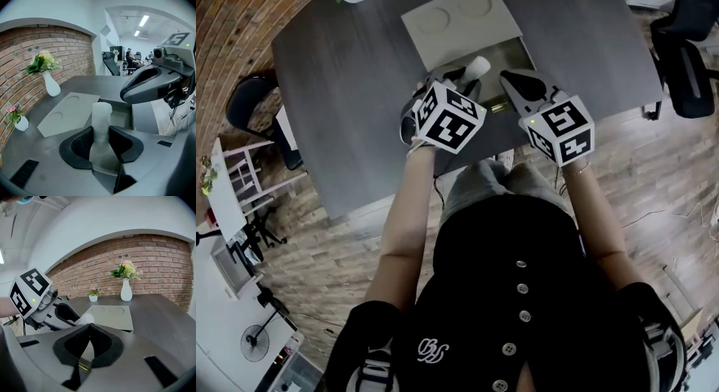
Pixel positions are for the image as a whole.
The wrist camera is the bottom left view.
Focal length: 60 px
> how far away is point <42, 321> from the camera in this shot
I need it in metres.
roughly 0.072 metres
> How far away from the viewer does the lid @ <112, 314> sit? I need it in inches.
roughly 10.7 inches
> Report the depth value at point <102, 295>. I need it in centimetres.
roughly 77.0 centimetres
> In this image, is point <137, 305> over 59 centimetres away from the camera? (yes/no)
no
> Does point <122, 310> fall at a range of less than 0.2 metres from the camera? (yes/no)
no
